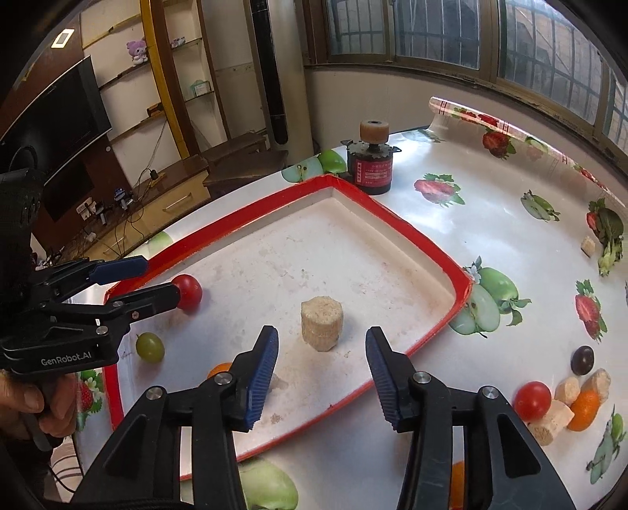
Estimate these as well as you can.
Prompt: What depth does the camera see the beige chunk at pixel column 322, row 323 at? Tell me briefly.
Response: 14.6 centimeters or so.

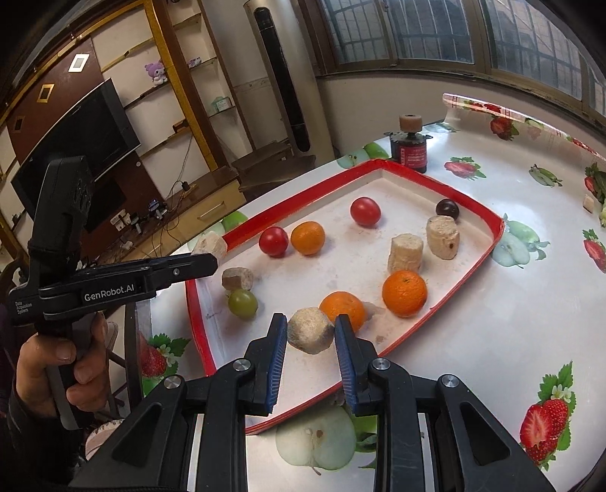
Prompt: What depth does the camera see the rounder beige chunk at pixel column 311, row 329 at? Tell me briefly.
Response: 11.8 centimeters or so.

